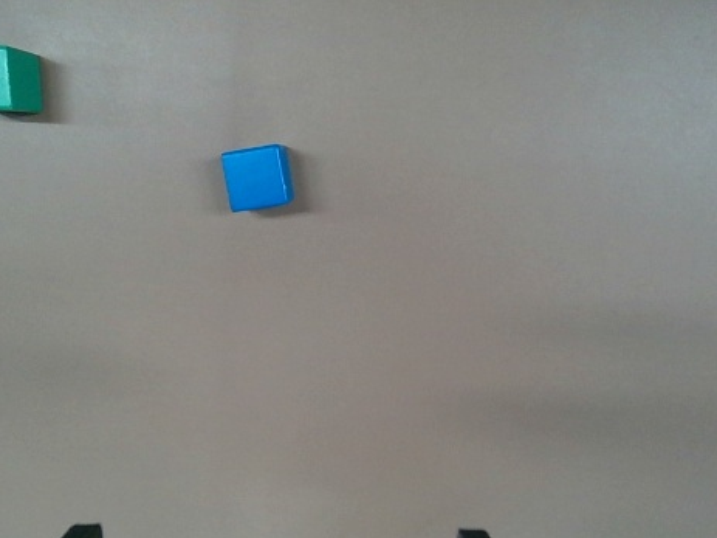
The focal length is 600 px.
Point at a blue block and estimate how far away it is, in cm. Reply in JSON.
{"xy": [257, 172], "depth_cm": 50.0}
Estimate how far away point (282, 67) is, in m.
0.52
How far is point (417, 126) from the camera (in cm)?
52.8
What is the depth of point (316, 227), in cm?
55.7
